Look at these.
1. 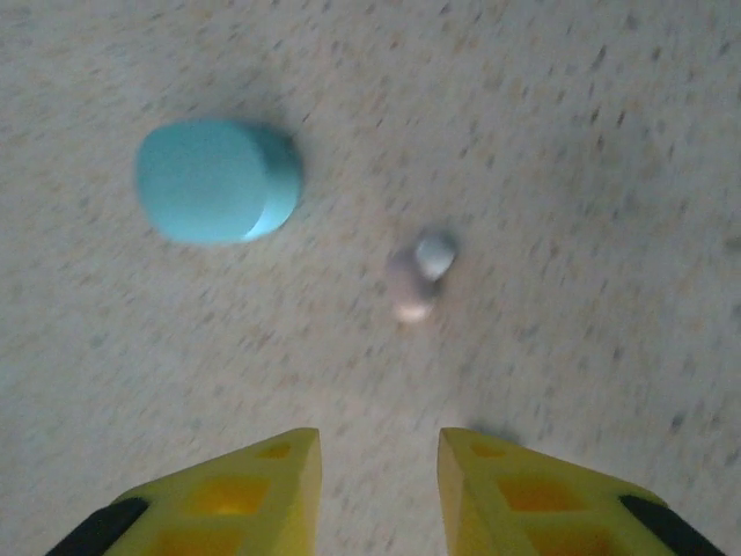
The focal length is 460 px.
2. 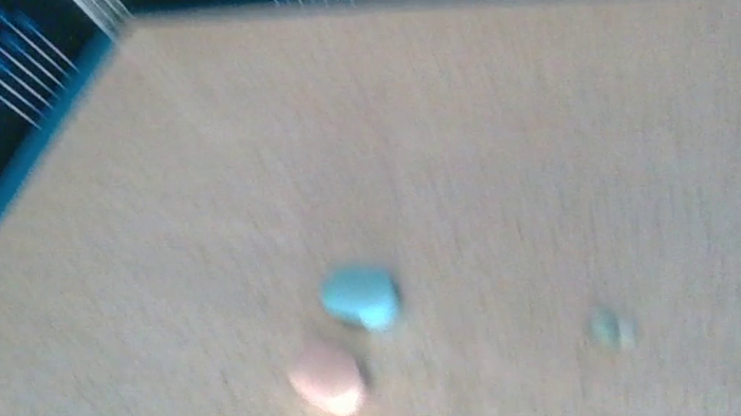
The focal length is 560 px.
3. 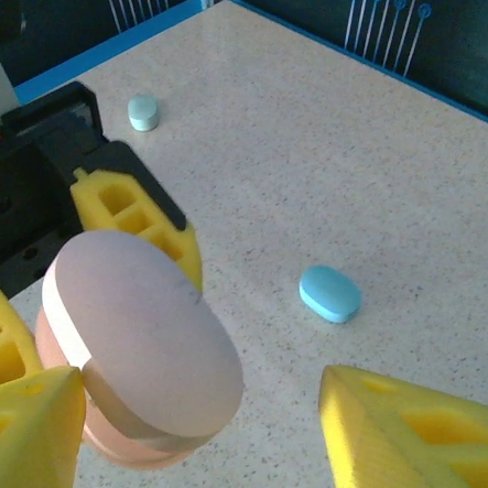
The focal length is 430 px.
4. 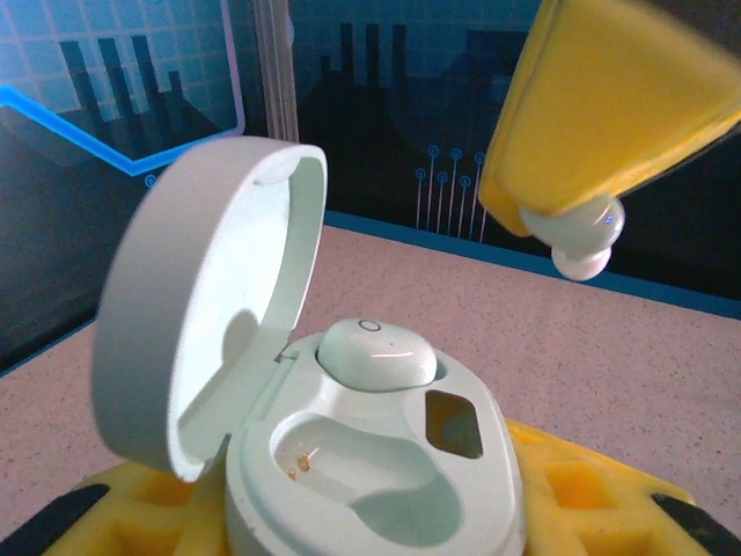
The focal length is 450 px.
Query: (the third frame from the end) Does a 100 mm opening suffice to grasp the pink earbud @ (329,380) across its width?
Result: Yes
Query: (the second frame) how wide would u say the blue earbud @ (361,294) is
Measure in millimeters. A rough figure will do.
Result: For the blue earbud @ (361,294), the width is 60 mm.
